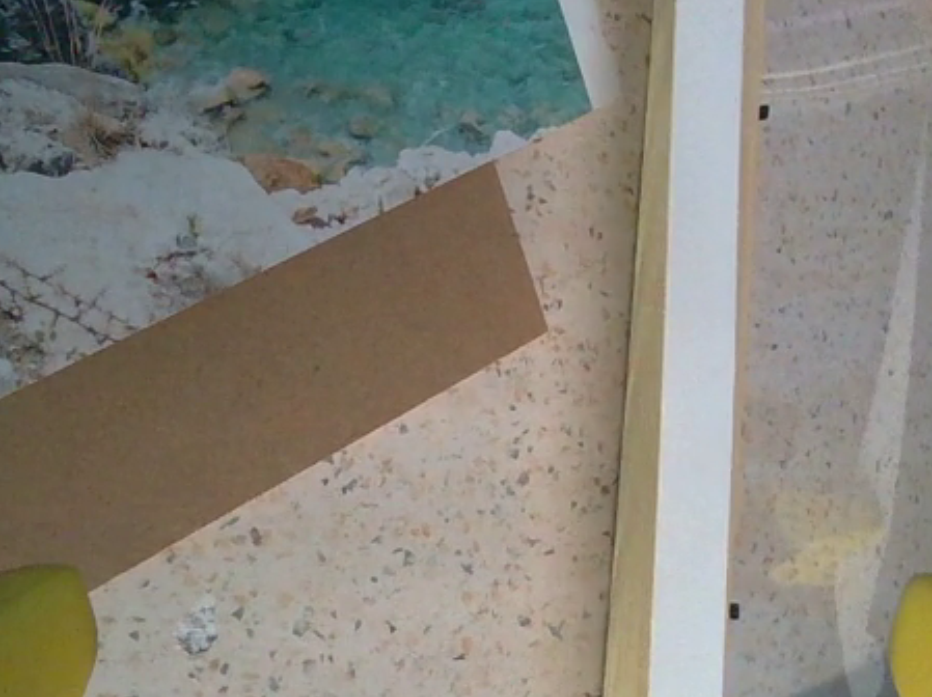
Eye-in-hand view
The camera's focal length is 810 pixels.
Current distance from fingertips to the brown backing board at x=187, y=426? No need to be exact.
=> 8 cm
